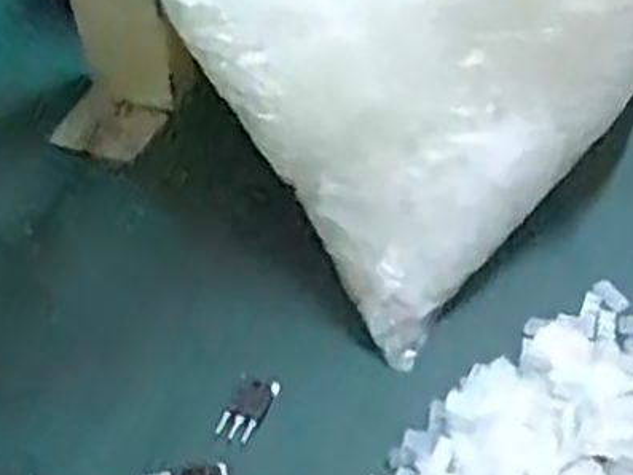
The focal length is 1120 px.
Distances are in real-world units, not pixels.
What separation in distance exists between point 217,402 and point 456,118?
0.144 meters

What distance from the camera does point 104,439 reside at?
0.423m

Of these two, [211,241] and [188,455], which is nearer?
[188,455]

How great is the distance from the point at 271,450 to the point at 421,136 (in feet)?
0.444

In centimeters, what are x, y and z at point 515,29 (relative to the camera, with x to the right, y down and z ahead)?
(7.7, -8.0, 43.6)

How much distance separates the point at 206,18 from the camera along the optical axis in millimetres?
474

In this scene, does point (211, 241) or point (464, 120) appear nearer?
point (464, 120)

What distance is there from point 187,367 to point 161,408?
22 mm

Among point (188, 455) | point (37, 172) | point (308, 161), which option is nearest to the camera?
point (188, 455)

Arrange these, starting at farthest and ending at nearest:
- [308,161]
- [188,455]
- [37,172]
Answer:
[37,172] → [308,161] → [188,455]

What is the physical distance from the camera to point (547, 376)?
423mm

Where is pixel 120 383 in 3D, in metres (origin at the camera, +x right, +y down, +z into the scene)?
(-0.078, 0.058, 0.445)

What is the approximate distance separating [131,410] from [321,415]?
7.4 centimetres

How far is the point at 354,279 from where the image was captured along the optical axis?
1.480ft

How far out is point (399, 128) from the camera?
0.446 m

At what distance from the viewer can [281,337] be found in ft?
1.469

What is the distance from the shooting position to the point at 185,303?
470 mm

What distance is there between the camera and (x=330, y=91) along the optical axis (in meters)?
0.451

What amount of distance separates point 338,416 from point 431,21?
15.9 cm

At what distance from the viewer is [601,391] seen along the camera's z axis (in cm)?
42.0

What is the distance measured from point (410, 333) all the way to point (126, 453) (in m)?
0.122

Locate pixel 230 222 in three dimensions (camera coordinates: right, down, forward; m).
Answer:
(-0.037, -0.006, 0.487)
